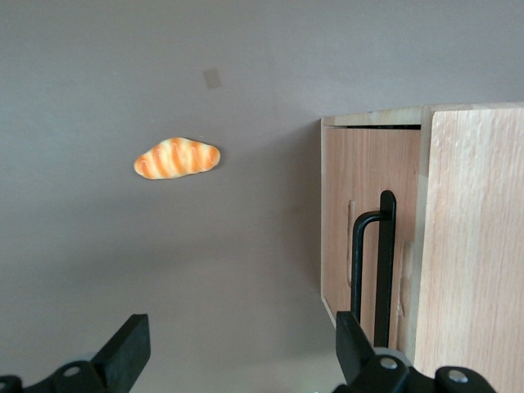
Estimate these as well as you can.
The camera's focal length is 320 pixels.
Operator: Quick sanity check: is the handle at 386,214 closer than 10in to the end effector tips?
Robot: Yes.
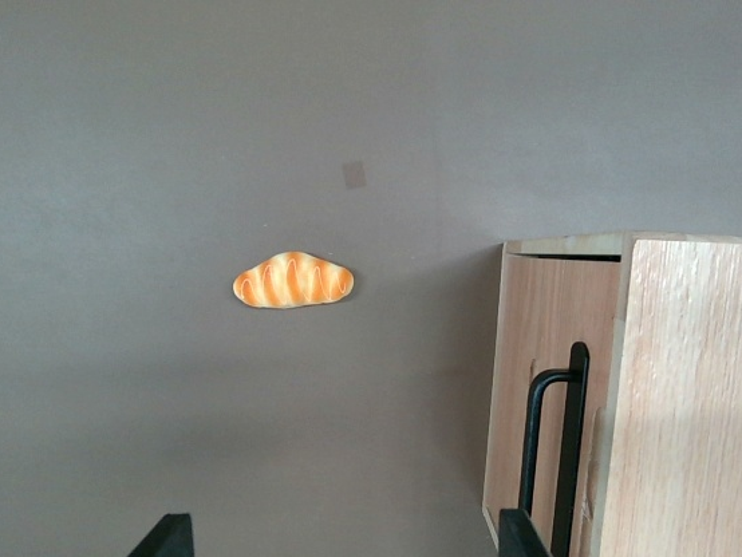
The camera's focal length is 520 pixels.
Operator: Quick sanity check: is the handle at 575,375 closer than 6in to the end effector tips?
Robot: No.
